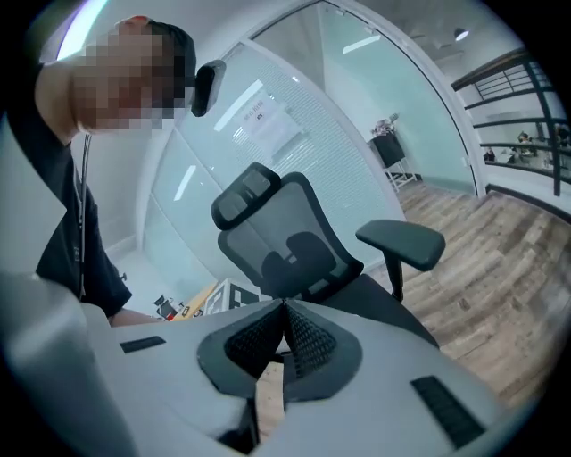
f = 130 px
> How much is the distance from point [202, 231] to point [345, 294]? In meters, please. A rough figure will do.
1.58 meters
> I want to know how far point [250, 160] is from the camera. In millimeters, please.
969 millimeters
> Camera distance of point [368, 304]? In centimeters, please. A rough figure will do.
43 centimeters
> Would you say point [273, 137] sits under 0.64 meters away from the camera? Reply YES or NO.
NO
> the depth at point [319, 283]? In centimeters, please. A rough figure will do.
59 centimeters
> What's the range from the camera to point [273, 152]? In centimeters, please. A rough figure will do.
90 centimeters
